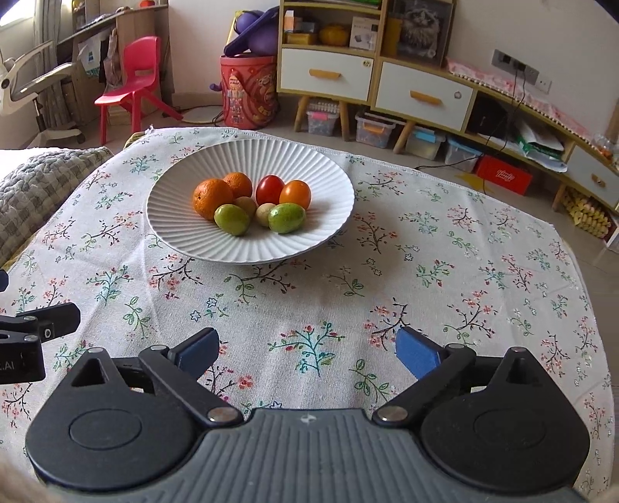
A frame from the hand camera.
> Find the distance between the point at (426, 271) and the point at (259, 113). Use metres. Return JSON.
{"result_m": 1.144}
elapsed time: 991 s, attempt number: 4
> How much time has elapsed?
The elapsed time is 991 s.
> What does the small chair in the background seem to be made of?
red plastic
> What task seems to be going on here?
A gripper seems to be getting ready to handle the fruit-like items on a plate.
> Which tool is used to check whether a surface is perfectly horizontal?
a spirit level
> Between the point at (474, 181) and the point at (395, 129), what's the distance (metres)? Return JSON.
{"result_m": 0.407}
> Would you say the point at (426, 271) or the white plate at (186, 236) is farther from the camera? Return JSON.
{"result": "point at (426, 271)"}
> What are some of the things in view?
plate of fruit, patterned tablecloth, red chair, drawers, storage boxes
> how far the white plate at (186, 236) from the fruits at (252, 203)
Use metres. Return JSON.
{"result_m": 0.074}
